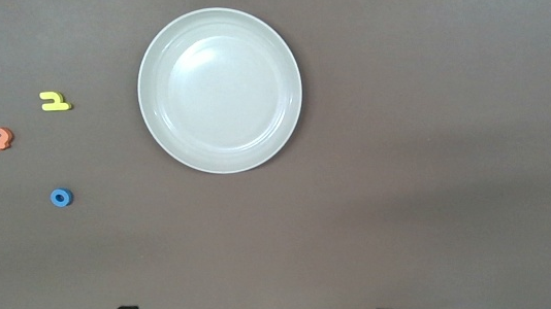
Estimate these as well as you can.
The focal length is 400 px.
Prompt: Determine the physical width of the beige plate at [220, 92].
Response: 200 millimeters

